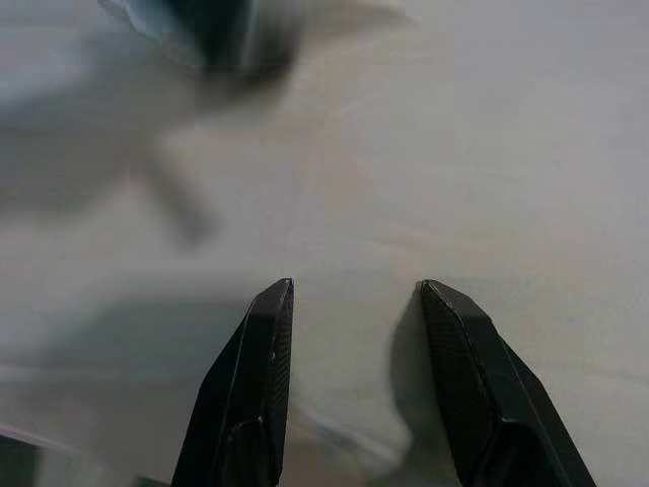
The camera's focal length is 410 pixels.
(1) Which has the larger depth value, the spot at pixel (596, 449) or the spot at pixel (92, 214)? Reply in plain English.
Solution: I'd go with the spot at pixel (92, 214).
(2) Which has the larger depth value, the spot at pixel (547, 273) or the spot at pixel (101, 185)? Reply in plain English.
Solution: I'd go with the spot at pixel (101, 185).
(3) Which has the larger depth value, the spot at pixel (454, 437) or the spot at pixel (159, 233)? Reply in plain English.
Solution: I'd go with the spot at pixel (159, 233).
